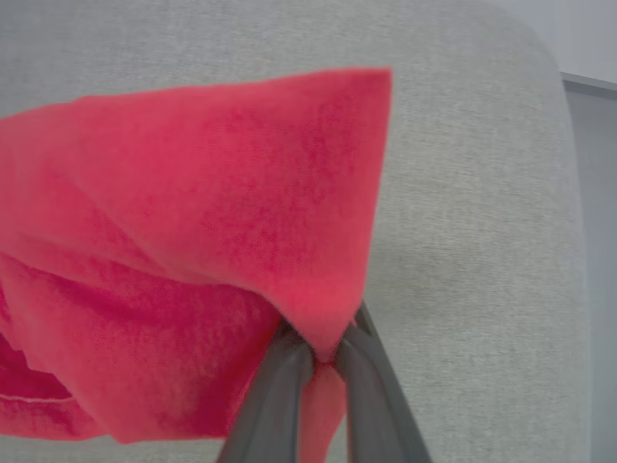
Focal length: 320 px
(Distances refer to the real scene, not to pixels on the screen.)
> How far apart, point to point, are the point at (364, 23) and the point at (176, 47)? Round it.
roughly 6 inches
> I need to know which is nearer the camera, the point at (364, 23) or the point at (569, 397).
The point at (569, 397) is the nearer one.
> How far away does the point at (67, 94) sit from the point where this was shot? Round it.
I'd estimate 9 inches.
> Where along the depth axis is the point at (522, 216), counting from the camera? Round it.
Depth: 8 inches.
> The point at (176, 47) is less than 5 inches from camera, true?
No
